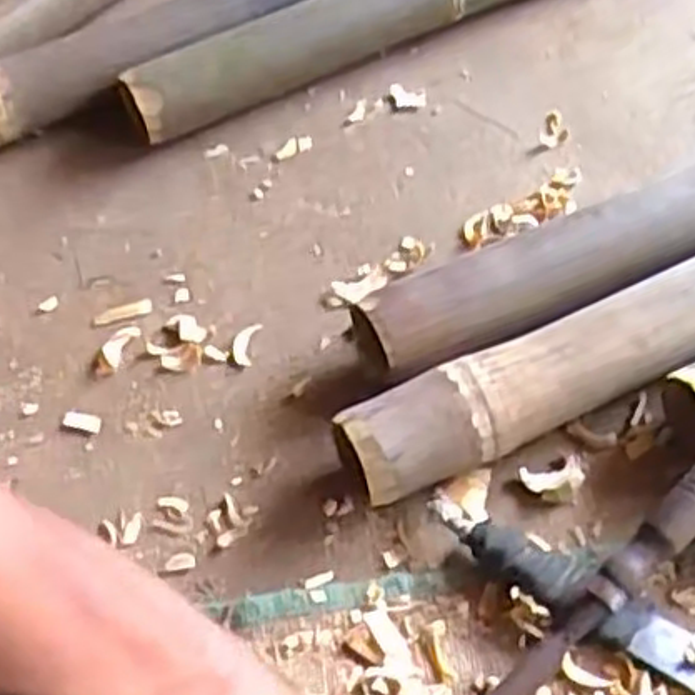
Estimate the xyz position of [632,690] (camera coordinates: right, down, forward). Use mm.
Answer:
(147, 177, 529)

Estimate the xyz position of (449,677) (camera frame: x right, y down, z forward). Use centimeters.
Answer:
(5.4, 17.3, 54.1)

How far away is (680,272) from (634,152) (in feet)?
0.51

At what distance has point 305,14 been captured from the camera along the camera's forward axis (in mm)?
798

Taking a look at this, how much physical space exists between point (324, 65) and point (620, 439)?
38.0 cm

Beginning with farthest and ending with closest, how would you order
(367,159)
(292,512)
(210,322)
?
(367,159), (210,322), (292,512)

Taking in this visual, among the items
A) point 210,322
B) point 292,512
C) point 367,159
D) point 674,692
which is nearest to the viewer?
point 674,692

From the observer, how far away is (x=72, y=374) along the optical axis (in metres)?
0.68

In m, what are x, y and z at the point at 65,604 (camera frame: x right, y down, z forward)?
(-0.086, 0.079, 0.321)

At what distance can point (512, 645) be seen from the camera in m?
0.54

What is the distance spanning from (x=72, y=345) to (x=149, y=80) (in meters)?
0.21

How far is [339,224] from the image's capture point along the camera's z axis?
73.4 cm

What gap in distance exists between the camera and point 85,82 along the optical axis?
79.0 cm

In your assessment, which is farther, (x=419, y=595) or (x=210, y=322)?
(x=210, y=322)

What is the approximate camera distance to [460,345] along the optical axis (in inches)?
24.69

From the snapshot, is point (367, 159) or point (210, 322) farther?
point (367, 159)

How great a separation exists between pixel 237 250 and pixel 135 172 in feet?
0.37

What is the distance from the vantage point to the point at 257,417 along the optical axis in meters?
0.65

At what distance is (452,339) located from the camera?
2.059ft

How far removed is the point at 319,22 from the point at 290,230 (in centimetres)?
18.8

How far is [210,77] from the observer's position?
782 mm

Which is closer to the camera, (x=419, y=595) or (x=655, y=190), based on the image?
(x=419, y=595)

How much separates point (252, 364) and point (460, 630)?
0.727 ft
